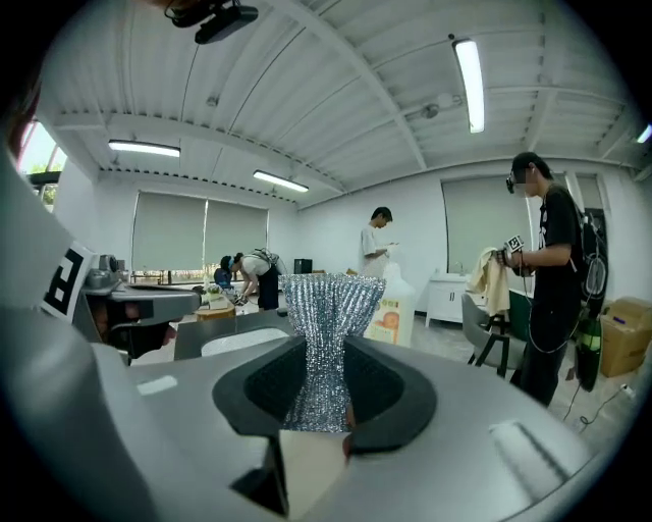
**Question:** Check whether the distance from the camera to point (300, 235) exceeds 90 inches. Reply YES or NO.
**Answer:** YES

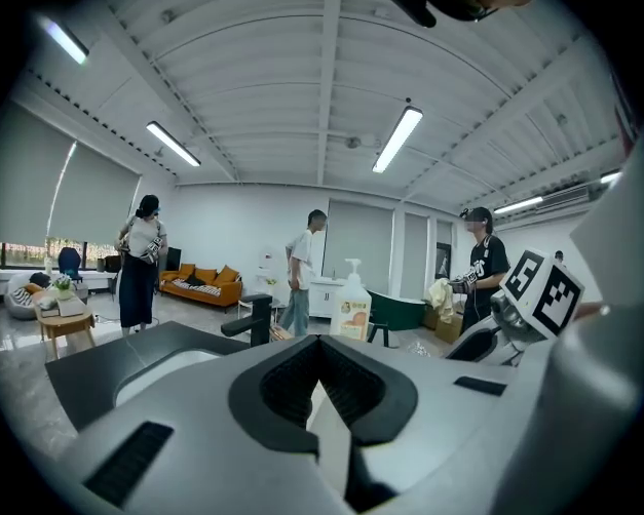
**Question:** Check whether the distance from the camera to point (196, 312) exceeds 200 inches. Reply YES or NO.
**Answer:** NO

